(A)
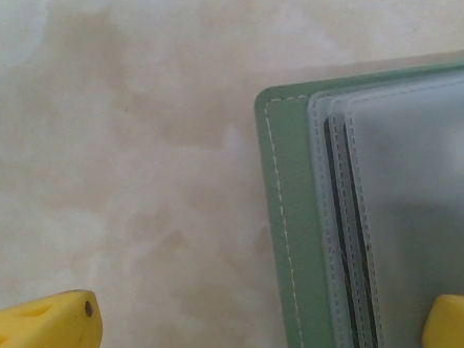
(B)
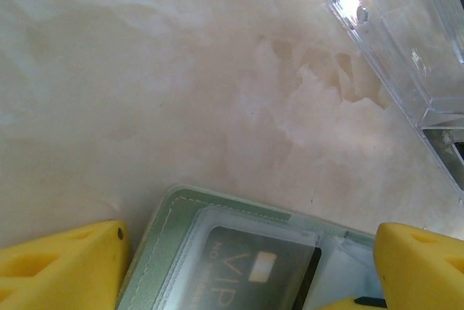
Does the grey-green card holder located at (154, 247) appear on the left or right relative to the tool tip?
left
